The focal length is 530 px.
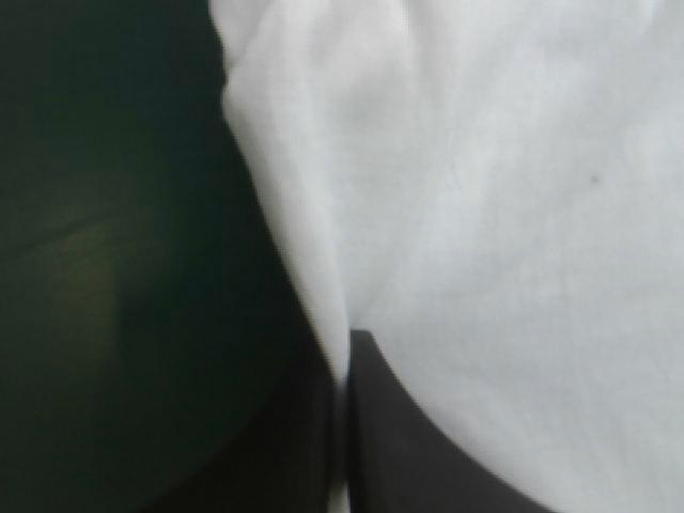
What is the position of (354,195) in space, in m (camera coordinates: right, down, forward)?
(0.004, -0.008, 0.128)

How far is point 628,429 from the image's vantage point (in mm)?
134

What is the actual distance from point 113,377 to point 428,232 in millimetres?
82

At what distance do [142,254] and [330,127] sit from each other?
0.052m

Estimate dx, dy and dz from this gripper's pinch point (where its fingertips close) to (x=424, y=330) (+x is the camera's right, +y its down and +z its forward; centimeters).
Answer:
(1.9, -0.7, 0.8)

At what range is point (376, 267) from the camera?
128mm

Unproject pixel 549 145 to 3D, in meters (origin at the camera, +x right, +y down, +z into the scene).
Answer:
(0.054, -0.022, 0.136)

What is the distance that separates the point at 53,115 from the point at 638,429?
0.510 feet

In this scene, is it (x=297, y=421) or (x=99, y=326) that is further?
(x=99, y=326)

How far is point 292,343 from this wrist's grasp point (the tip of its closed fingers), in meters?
0.014

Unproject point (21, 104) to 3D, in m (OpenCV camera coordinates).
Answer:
(-0.066, -0.026, 0.111)

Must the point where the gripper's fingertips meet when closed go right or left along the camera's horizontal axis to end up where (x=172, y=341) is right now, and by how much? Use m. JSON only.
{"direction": "left", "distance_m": 0.040}

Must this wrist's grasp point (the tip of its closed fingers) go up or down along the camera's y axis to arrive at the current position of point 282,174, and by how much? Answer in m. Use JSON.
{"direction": "up", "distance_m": 0.044}

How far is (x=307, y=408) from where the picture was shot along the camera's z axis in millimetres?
84

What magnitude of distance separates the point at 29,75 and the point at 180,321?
6.1 centimetres

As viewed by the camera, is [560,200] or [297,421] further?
[560,200]

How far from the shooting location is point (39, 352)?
0.122 metres

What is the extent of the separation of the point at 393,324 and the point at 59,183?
0.267ft

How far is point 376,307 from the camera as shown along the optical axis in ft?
0.420

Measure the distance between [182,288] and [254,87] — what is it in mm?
48

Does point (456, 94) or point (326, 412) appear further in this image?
point (456, 94)

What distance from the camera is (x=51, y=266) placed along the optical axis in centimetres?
11.8

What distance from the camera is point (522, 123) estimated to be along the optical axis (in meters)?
0.135

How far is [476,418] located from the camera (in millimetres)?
130

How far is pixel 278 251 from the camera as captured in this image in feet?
0.396
